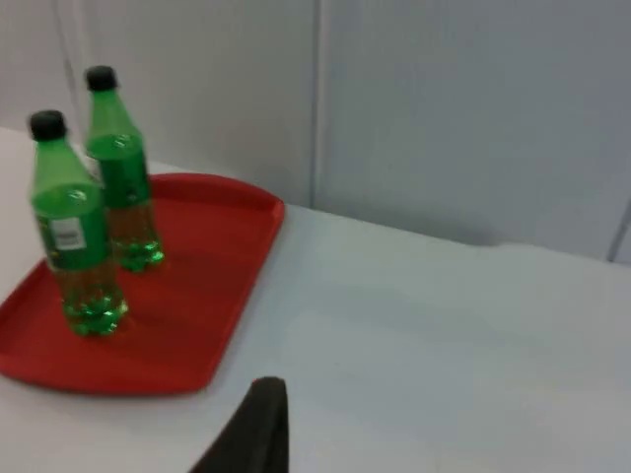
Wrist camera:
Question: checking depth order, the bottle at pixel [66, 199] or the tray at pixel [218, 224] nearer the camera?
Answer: That's the bottle.

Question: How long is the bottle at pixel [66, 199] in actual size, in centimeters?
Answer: Around 24 cm, longest side.

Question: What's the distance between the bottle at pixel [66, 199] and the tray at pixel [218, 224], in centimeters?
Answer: About 28 cm, straight-line.

